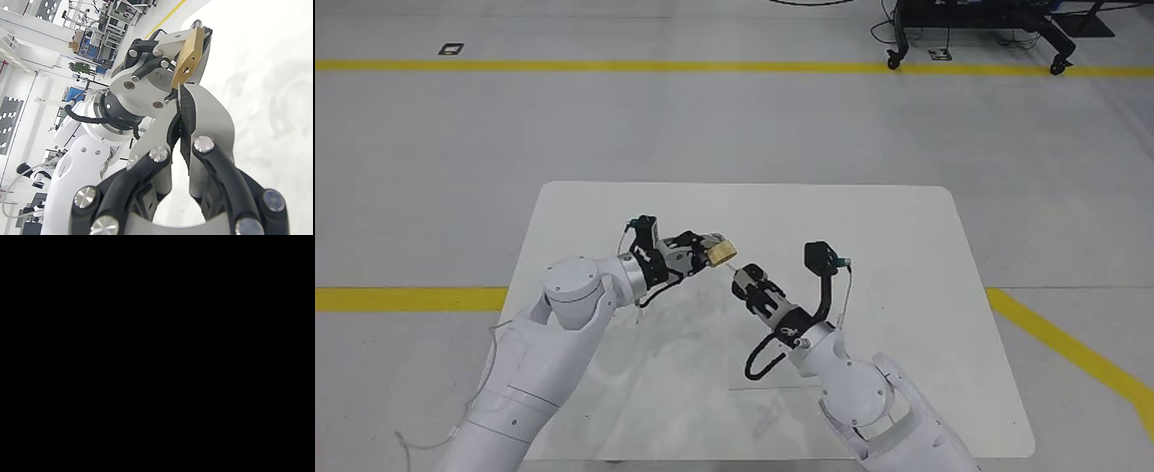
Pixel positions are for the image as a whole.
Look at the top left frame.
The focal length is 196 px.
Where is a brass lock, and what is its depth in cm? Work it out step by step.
Position in the image: (189, 57)
Edges: (178, 87), (200, 27)
Span in pixels = √((200 − 178)² + (87 − 27)²) = 64 px
True span ≈ 5.5 cm
Distance from the camera = focal length × true span / span in pixels = 196 × 5.5 / 64 = 16.8 cm
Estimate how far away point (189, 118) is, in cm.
10.4
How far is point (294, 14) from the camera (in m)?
0.30
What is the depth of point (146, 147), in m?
0.09
